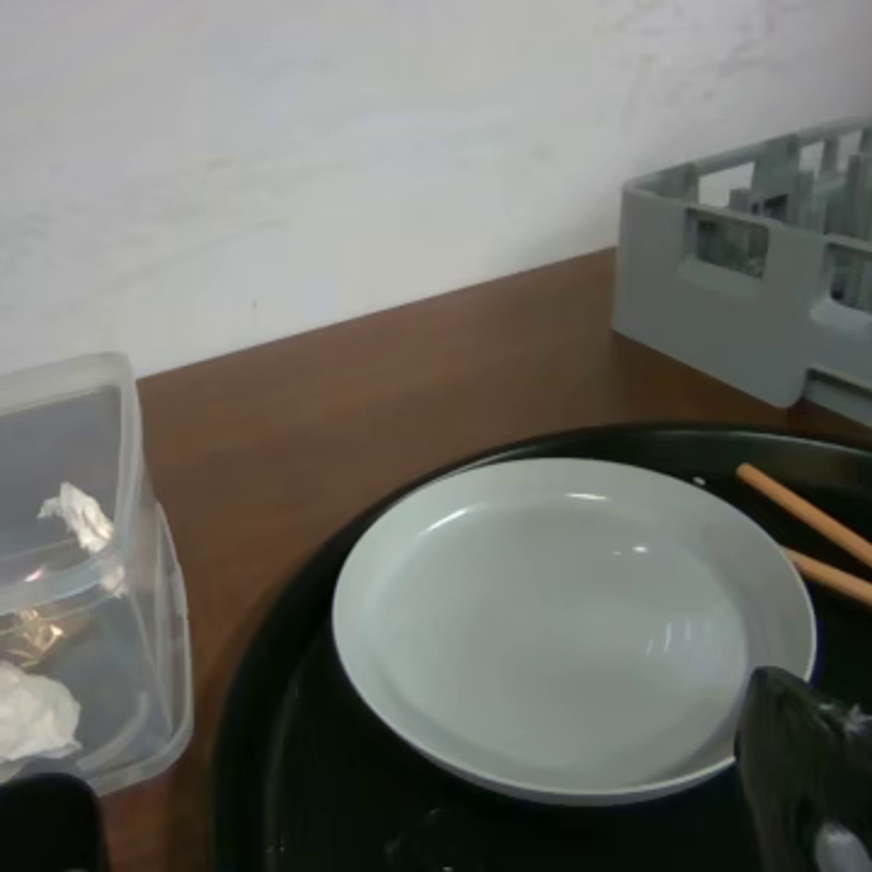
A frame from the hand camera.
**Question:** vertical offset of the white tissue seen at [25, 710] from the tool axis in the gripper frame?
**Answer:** The up/down move of the end effector in its own frame that lines it up with the white tissue seen at [25, 710] is 14 cm down.

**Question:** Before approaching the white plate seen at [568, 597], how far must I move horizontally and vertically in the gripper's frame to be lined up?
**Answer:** Aligning the claw with the white plate seen at [568, 597] in the end effector's frame takes 9 cm to the right and 14 cm down.

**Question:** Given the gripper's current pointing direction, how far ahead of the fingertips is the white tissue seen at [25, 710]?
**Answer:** It's 14 cm.

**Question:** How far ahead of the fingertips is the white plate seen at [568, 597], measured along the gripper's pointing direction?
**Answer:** The white plate seen at [568, 597] is 21 cm ahead.

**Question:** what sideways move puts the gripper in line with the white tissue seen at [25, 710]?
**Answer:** From here, 12 cm to the left.

